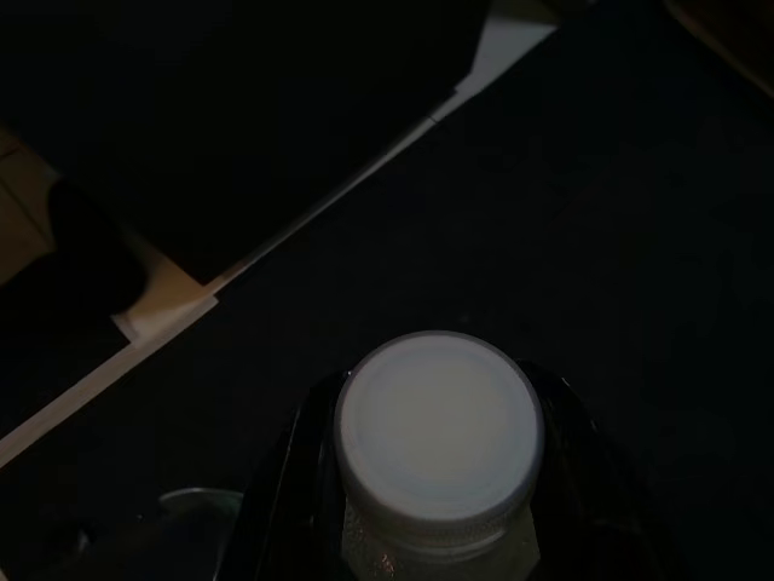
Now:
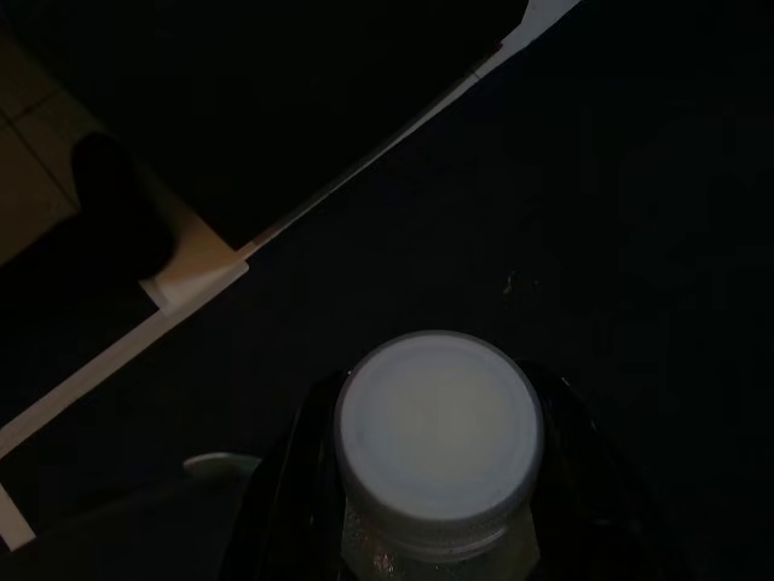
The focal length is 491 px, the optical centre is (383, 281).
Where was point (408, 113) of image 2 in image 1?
[367, 155]
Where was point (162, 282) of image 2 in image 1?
[134, 316]
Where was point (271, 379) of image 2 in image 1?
[239, 408]
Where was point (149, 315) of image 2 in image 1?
[120, 348]
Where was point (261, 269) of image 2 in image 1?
[232, 301]
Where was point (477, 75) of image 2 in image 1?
[433, 119]
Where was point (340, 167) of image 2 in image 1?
[304, 206]
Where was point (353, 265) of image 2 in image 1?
[318, 298]
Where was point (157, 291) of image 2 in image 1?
[129, 325]
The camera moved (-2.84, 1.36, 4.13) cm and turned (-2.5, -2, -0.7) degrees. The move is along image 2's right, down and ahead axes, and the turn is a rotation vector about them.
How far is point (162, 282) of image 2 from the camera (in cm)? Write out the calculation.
Match in image 1: (134, 316)
Lens distortion: small
Corrected for the turn = (134, 316) rotated by (2.5, 2, 0.7) degrees = (155, 291)
Shift in y = 291 − 282 = 9 px, too small to triangulate
Estimated depth ≈ 66.1 cm
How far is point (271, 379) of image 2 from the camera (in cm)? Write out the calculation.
Match in image 1: (239, 408)
Lens distortion: small
Corrected for the turn = (239, 408) rotated by (2.5, 2, 0.7) degrees = (257, 383)
Shift in x = 257 − 271 = -14 px
Pixels from centre = 257 − 383 = -126 px
Depth = (focal length × move right − pixels from centre × move ahead) ÷ shift = (491 × (-2.84) − (-126) × 4.13) ÷ (-14) = (-1394.44 − (-520.38)) ÷ (-14) = -874.06 ÷ (-14) = 62.4 cm
